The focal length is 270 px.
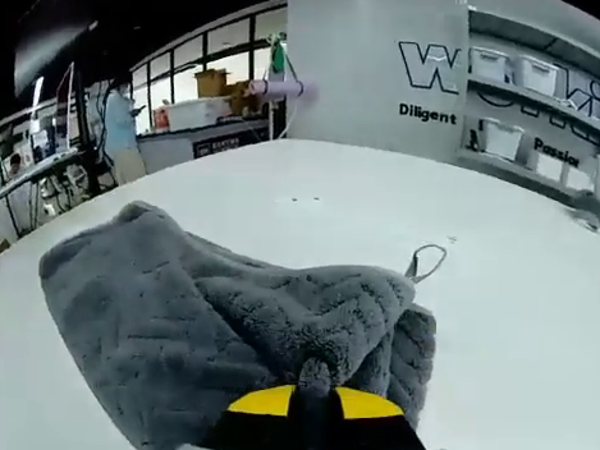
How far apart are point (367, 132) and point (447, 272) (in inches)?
103.13

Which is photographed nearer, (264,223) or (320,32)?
(264,223)

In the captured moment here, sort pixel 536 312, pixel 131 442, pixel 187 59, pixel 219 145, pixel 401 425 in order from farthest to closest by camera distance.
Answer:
1. pixel 187 59
2. pixel 219 145
3. pixel 536 312
4. pixel 131 442
5. pixel 401 425

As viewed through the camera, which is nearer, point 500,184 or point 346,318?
point 346,318

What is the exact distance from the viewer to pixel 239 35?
330.5 cm

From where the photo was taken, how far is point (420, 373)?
0.12 metres

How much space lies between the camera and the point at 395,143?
2.56 metres

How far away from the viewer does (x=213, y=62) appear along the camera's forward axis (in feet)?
12.09

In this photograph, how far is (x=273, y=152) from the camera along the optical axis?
81.9 cm

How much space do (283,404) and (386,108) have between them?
2.83 meters

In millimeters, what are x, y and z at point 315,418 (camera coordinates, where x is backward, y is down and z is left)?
(-86, 76, -5)

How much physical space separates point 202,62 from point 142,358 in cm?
490.5

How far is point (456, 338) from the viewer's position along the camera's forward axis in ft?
0.55

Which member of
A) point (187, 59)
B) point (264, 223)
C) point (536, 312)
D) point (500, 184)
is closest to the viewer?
point (536, 312)

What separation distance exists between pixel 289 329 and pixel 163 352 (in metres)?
0.07

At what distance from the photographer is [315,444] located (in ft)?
0.26

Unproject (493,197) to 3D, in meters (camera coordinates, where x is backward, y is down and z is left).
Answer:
(-0.500, -0.077, -0.436)

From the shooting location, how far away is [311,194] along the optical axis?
0.45 meters

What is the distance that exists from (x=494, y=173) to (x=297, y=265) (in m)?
2.52

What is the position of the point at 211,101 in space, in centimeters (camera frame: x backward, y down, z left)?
(-205.1, -106.9, 75.3)

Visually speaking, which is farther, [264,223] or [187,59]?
[187,59]

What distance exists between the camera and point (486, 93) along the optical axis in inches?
76.36

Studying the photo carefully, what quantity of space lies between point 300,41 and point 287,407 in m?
3.12
